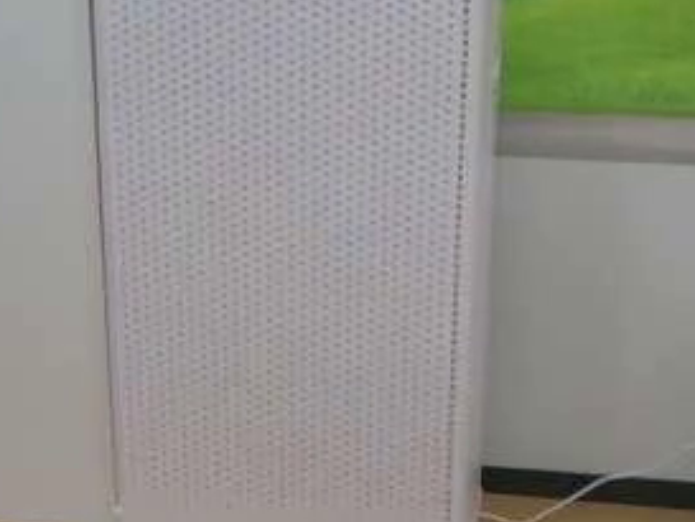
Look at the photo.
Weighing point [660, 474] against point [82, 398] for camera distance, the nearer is point [82, 398].
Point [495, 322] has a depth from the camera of 1.9 m.
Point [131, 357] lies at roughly 1.6 m from the camera.
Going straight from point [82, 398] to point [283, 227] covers 0.5 m.
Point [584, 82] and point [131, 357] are 0.9 m apart.
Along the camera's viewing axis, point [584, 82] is 1.8 m out.
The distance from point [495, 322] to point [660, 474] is 0.5 m.
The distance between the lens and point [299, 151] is 1.4 m.
